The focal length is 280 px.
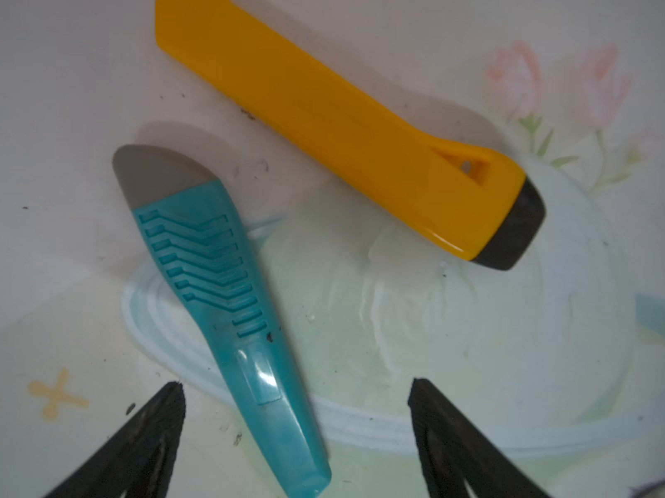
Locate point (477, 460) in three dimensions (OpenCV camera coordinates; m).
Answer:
(0.032, 0.045, 0.069)

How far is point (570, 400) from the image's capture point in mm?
156

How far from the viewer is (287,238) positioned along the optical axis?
0.113 meters

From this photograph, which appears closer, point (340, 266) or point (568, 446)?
point (340, 266)

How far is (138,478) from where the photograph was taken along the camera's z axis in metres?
0.071

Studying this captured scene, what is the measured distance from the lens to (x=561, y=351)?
14.9 centimetres

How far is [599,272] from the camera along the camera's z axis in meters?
0.145

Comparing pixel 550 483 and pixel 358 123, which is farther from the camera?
pixel 550 483

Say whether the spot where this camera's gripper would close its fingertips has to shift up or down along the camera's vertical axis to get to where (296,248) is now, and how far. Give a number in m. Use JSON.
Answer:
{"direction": "up", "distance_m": 0.048}

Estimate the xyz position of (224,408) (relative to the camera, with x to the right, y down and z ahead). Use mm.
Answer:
(-49, 67, 123)

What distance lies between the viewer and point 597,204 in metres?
0.138

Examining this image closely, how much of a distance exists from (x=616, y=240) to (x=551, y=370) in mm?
63

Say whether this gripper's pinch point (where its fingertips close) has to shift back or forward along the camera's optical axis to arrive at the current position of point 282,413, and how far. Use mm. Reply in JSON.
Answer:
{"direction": "forward", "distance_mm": 19}

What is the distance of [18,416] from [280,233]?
0.135 m

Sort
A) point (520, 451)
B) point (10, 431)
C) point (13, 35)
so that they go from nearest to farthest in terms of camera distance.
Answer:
1. point (13, 35)
2. point (10, 431)
3. point (520, 451)

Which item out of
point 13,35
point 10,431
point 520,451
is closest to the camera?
point 13,35

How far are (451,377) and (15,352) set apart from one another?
0.621ft

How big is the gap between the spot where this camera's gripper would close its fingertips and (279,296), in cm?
3.8

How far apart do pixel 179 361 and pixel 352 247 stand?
8.7 centimetres

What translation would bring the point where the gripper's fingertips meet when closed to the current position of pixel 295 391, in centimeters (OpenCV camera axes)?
(-0.5, 0.8, 2.1)

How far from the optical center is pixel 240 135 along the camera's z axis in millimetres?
102

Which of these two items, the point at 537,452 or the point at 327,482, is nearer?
the point at 327,482

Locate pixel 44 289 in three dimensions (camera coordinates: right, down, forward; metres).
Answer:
(-0.114, 0.015, 0.098)

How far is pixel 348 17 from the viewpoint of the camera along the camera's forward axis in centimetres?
10.2

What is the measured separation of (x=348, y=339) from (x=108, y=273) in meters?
0.103

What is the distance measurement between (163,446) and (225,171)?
0.087m

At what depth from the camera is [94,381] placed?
109 mm
